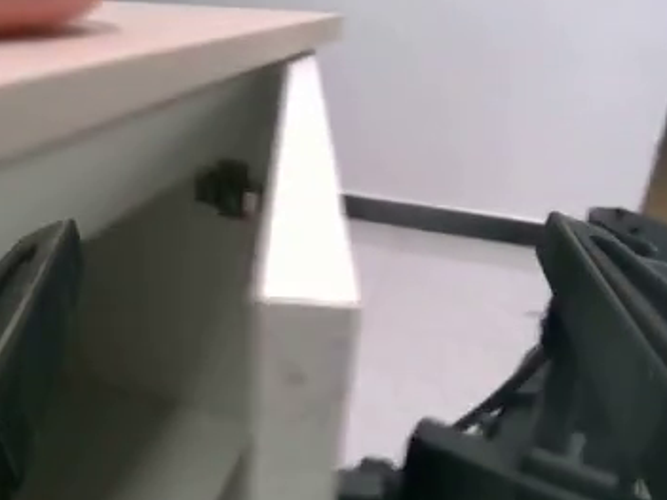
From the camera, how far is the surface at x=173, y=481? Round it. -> The surface at x=173, y=481 lies at roughly 56 centimeters from the camera.
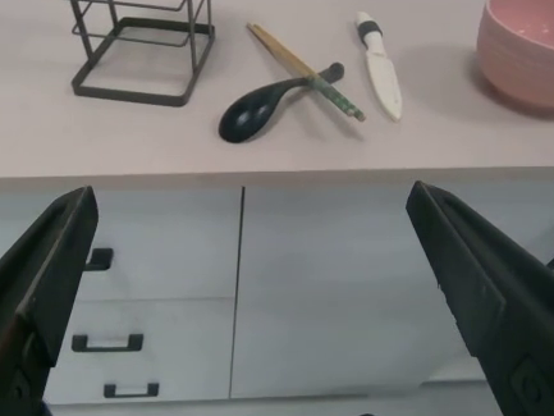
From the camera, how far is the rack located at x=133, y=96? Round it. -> The rack located at x=133, y=96 lies at roughly 39 centimeters from the camera.
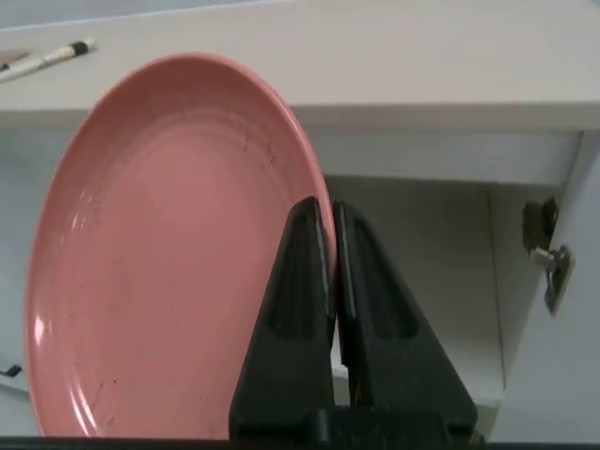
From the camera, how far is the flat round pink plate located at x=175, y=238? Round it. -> The flat round pink plate located at x=175, y=238 lies at roughly 18 centimeters from the camera.
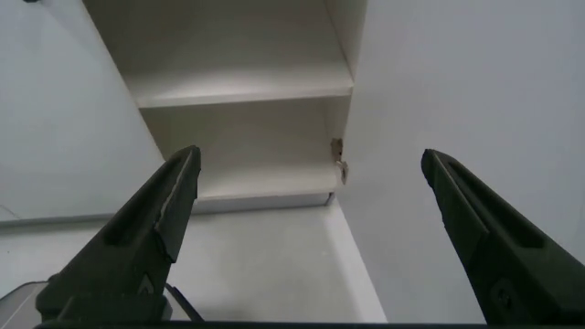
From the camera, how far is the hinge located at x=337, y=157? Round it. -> The hinge located at x=337, y=157 lies at roughly 67 centimeters from the camera.
